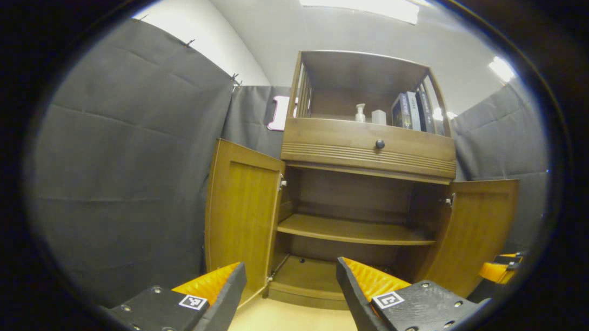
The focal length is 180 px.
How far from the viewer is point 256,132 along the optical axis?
2.655 feet

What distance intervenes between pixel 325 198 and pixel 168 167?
28.64 inches

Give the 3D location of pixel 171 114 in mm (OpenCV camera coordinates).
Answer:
(-593, -294, 650)

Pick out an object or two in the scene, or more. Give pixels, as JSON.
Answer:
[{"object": "pump bottle", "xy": [360, 113]}, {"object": "wooden shoe cabinet", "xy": [368, 153]}]

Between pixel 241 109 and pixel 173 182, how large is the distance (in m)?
0.562

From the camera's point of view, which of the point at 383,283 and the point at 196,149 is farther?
the point at 196,149

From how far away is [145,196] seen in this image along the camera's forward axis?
53.9 cm

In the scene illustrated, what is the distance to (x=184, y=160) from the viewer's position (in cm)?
76.1

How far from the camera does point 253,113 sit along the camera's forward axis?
843 millimetres

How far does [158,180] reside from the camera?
2.021ft

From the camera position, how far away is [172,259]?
1.978ft

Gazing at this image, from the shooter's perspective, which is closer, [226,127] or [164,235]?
[164,235]

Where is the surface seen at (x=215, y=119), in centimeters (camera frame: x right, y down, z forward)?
(-44.0, -30.5, 87.1)

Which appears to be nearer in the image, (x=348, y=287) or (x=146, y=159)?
(x=348, y=287)

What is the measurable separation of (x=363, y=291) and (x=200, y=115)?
3.402ft

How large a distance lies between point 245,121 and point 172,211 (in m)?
0.648

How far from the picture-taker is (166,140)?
65.2 centimetres

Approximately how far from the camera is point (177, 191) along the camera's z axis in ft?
2.346
